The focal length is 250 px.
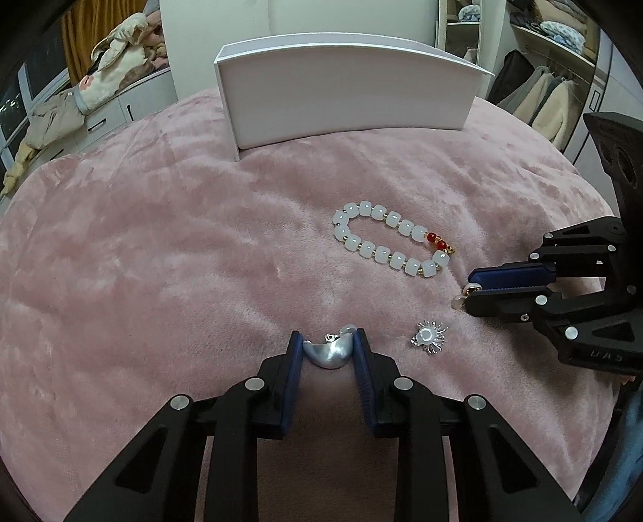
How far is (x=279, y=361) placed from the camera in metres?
0.095

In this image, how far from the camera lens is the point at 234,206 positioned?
164 millimetres

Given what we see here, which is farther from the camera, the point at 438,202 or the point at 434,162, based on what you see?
the point at 434,162

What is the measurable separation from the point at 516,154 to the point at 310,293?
329 mm

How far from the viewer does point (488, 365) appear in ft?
0.351

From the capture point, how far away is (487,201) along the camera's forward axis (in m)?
0.168

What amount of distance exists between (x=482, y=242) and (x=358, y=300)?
4.09 inches

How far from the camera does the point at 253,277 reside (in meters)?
0.137

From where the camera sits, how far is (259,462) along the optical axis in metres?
0.085

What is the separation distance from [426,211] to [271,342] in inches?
5.30

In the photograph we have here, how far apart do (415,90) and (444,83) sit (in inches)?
1.53

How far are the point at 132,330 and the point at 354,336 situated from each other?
0.424 ft

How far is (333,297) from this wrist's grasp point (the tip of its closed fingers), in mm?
25

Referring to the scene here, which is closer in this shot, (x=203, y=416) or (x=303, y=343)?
(x=203, y=416)

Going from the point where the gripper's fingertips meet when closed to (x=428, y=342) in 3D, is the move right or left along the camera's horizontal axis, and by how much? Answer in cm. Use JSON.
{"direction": "right", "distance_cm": 5.3}

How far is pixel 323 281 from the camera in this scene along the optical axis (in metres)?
0.138

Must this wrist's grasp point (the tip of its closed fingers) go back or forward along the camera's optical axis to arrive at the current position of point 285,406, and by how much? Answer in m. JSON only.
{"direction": "back", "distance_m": 0.056}

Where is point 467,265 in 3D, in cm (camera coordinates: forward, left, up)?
(14.2, -9.4, 0.8)

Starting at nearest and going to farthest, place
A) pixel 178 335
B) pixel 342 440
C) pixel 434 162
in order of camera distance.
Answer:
pixel 342 440
pixel 178 335
pixel 434 162

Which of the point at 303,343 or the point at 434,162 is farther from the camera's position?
the point at 434,162

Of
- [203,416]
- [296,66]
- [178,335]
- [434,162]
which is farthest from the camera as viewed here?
[434,162]

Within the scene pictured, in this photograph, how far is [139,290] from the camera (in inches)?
4.96

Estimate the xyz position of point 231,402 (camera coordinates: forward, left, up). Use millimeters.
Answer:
(68, 29, -40)

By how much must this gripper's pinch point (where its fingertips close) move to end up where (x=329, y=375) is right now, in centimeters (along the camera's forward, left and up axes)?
(-2.0, -0.3, -1.2)

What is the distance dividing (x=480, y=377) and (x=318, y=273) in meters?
0.109

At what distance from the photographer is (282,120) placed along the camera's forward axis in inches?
7.44

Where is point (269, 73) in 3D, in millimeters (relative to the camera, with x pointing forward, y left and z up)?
(142, 42, 161)
